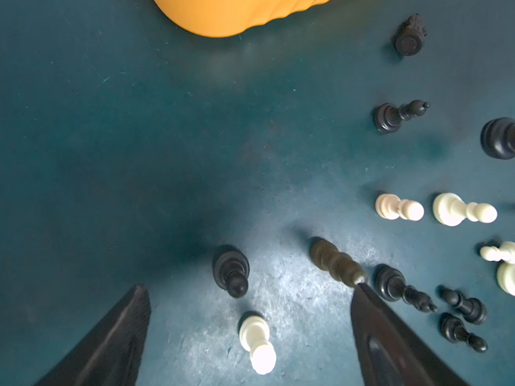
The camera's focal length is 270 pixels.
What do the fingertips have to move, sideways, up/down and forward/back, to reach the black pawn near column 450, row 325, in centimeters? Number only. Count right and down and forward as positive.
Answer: 13.3, 8.4, 4.6
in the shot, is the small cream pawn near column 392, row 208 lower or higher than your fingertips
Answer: higher
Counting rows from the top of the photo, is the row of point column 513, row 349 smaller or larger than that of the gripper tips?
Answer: larger
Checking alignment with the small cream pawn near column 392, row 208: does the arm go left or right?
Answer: right
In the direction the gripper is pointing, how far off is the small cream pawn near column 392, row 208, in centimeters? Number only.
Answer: 7.3
